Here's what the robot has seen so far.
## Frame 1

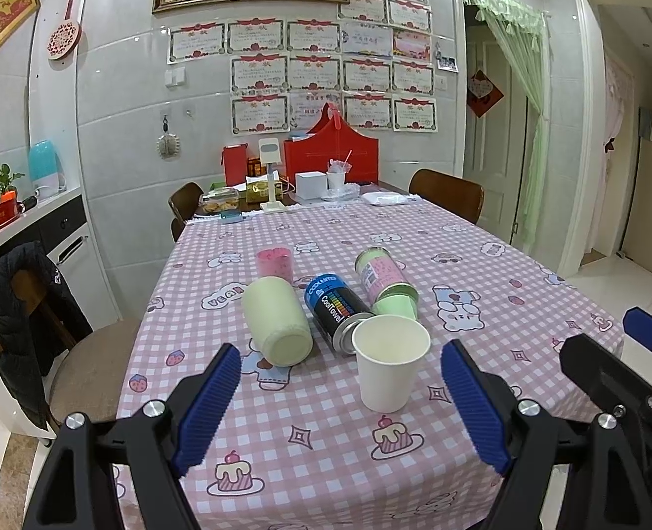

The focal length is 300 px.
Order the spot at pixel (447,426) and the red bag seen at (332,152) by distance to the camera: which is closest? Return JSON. {"result": "spot at pixel (447,426)"}
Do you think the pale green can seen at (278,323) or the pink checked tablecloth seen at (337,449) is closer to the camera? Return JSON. {"result": "pink checked tablecloth"}
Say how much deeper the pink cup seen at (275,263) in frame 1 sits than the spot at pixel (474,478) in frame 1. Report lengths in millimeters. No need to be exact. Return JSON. {"result_mm": 243}
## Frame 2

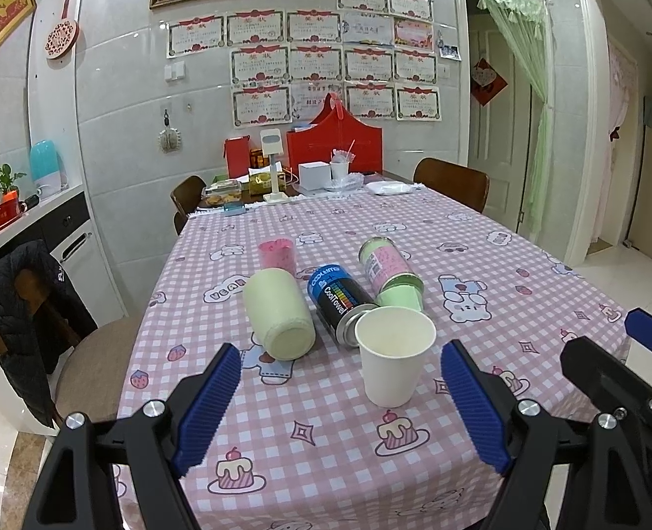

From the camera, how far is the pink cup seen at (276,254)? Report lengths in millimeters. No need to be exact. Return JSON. {"result_mm": 477}
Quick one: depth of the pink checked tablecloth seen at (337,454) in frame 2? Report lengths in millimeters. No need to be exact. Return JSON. {"result_mm": 239}
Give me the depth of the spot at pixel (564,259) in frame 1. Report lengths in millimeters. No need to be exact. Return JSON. {"result_mm": 1860}
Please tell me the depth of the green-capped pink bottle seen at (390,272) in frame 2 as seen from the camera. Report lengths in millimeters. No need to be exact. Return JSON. {"result_mm": 402}
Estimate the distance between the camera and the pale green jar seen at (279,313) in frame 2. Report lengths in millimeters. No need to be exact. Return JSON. {"result_mm": 331}
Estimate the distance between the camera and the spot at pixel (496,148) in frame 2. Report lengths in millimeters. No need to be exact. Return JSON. {"result_mm": 2114}
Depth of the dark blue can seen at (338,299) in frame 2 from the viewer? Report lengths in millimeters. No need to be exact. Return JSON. {"result_mm": 358}
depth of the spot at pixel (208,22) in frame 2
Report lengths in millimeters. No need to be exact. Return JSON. {"result_mm": 993}
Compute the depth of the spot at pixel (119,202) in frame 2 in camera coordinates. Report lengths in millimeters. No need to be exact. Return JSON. {"result_mm": 1248}
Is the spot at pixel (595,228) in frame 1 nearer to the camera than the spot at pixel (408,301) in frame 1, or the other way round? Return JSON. {"result": "spot at pixel (408,301) in frame 1"}
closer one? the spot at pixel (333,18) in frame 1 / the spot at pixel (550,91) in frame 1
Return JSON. {"result": "spot at pixel (333,18) in frame 1"}
